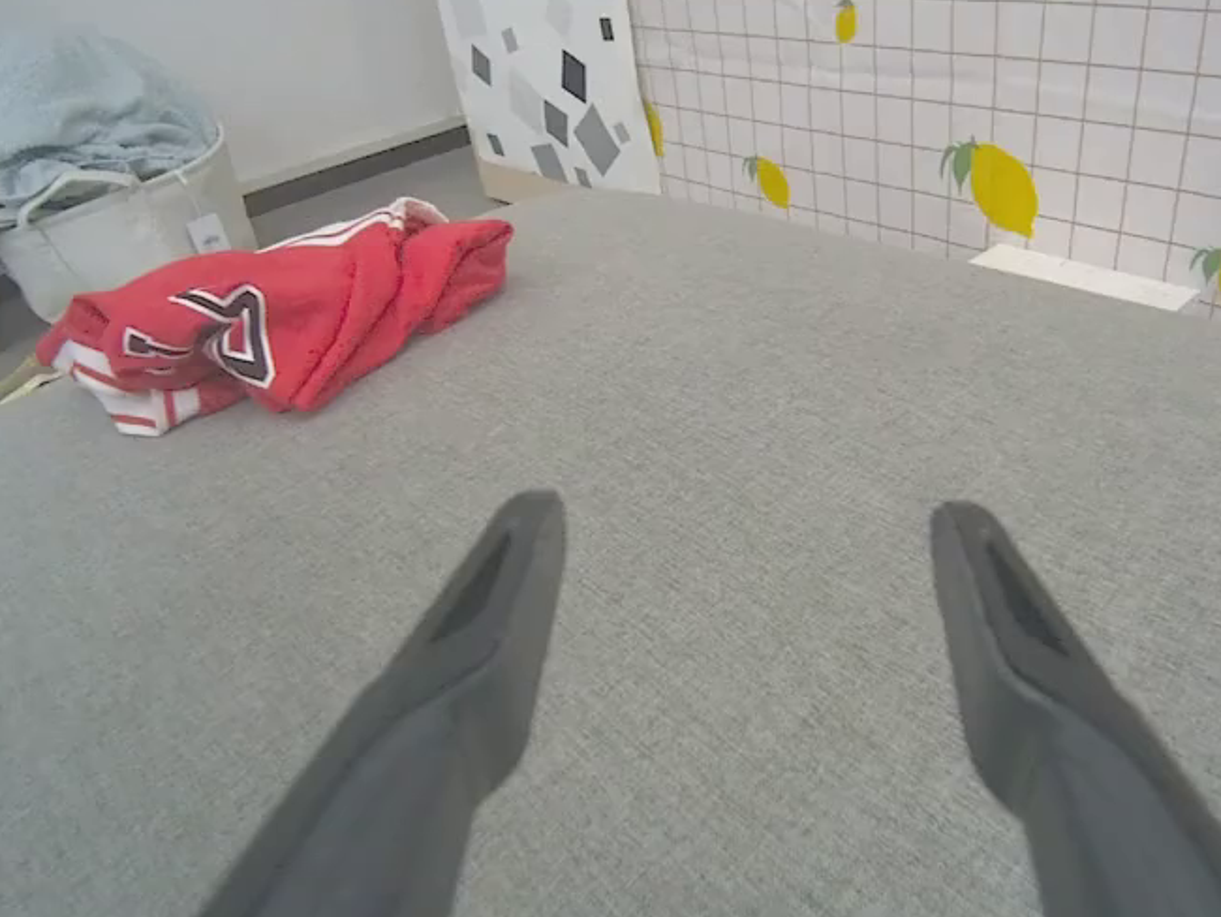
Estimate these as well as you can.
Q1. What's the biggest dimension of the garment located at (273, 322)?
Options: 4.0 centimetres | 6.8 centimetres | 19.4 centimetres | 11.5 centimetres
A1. 19.4 centimetres

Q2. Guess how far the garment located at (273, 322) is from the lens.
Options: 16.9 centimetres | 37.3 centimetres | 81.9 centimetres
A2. 37.3 centimetres

